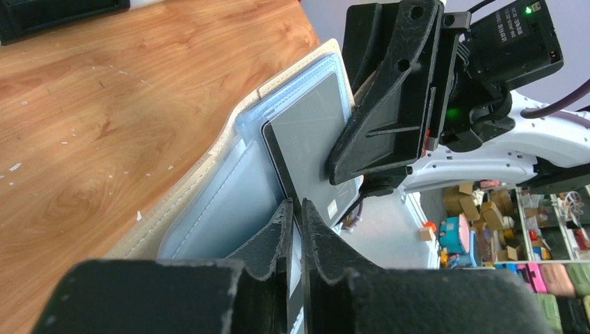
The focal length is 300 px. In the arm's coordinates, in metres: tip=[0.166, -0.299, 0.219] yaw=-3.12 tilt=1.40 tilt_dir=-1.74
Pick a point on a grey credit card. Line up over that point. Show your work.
Grey credit card: at (302, 132)
Going straight down, the gripper lands at: (132, 250)
Offset right in the image ≈ -0.015 m (as if seen from straight overhead; perspective puts the point's pixel right of the landing spot)
Offset up in the image ≈ 0.027 m
Image right, in the arm's axes = (cos(yaw), sin(yaw)) = (cos(-3.12), sin(-3.12)) = (-1.000, -0.022)
Image up, in the arm's axes = (-sin(yaw), cos(yaw)) = (0.022, -1.000)
Move = offset right × image right + offset up × image up = -0.015 × (-1.000, -0.022) + 0.027 × (0.022, -1.000) = (0.016, -0.027) m
New position = tip + move = (0.166, -0.299) + (0.016, -0.027) = (0.182, -0.326) m
Length of the move = √(0.016² + (-0.027)²) = 0.031 m
Lined up before the move (within 0.02 m)? 0.031 ≥ 0.02, so no
